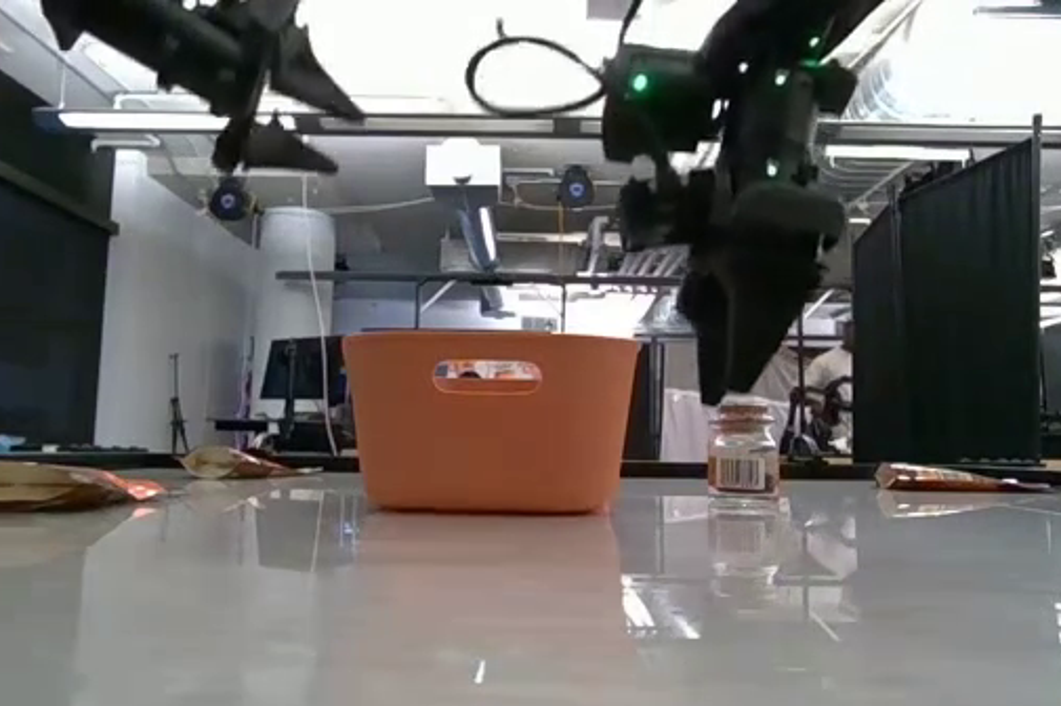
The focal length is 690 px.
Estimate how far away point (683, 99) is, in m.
0.42
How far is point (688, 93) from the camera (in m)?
0.42
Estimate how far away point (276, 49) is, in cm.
49.5
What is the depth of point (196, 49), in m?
0.51
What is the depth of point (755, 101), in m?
0.41
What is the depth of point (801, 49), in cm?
42.9
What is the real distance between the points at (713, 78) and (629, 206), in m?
0.11
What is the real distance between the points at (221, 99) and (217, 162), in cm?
7.7
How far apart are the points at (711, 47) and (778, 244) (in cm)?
15.3
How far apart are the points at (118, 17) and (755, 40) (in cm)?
44.6
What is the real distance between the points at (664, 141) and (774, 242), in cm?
12.5
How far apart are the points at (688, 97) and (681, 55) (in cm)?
4.4
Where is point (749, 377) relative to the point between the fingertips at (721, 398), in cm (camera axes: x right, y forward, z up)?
0.4, -3.9, 1.3
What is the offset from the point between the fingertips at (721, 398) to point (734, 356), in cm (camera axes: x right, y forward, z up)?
-0.4, -4.0, 2.4
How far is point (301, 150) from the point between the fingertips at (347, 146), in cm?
4.8
